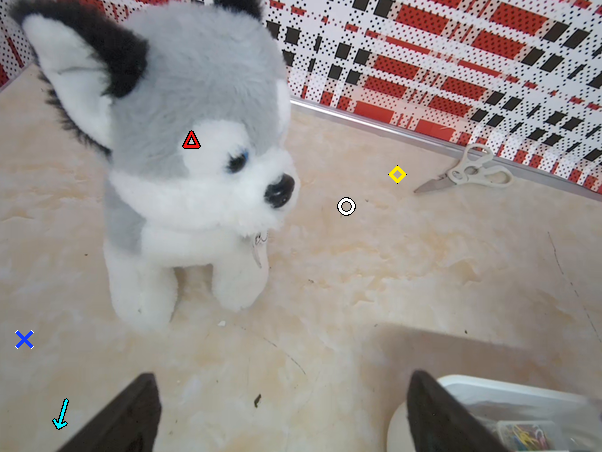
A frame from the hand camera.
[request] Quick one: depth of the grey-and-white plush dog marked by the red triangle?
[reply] 12.4cm.
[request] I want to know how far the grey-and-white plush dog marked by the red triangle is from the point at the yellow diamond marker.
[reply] 37.0cm.
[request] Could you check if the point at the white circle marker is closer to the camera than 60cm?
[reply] Yes.
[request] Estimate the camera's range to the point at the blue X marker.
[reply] 22.9cm.
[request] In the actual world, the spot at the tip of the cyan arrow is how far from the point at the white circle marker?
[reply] 33.5cm.
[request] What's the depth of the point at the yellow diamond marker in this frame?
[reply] 44.3cm.
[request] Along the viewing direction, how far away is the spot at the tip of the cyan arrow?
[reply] 21.1cm.
